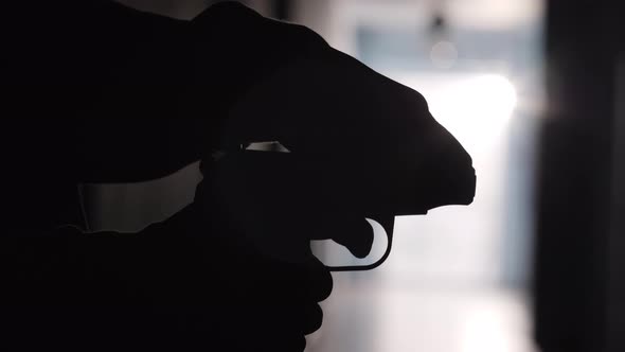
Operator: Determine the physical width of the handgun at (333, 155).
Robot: Around 14.8 centimeters, I'd say.
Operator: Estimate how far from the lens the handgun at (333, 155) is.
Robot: 48.8 centimeters or so.
